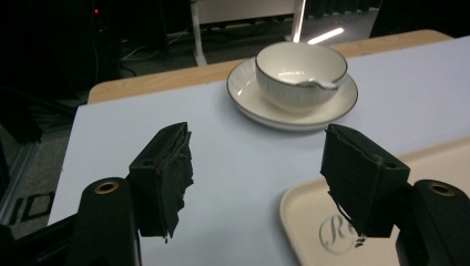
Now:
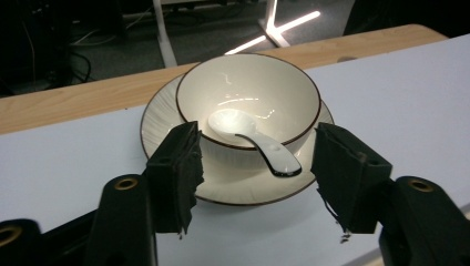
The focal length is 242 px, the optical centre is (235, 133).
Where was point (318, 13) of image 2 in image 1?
[341, 30]
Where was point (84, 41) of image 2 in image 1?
[131, 57]
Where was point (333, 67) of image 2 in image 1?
[355, 58]
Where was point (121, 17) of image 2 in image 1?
[166, 35]
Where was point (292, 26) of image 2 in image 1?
[316, 41]
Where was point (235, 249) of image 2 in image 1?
[293, 155]
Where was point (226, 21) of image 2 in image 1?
[255, 38]
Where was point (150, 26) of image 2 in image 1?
[186, 43]
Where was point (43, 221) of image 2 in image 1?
hidden
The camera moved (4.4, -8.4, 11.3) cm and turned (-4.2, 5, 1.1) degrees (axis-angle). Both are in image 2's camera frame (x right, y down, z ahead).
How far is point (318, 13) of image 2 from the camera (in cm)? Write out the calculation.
Match in image 1: (341, 30)
Lens distortion: small
Without the rotation = (341, 30) rotated by (4.2, -5, -1.1) degrees = (318, 10)
Disparity in y = 10 - 13 = -3 px, too small to triangulate
Depth ~ 199.0 cm
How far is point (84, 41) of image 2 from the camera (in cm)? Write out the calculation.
Match in image 1: (131, 57)
Lens distortion: small
Without the rotation = (131, 57) rotated by (4.2, -5, -1.1) degrees = (100, 36)
Disparity in x = 100 - 84 = 16 px
Pixels from centre = 100 - 235 = -135 px
Depth = (focal length * move right - pixels from centre * move ahead) / disparity = (242 * 4.4 - (-135) * 11.3) / 16 = (1064.8 - (-1525.5)) / 16 = 2590.3 / 16 = 161.9 cm
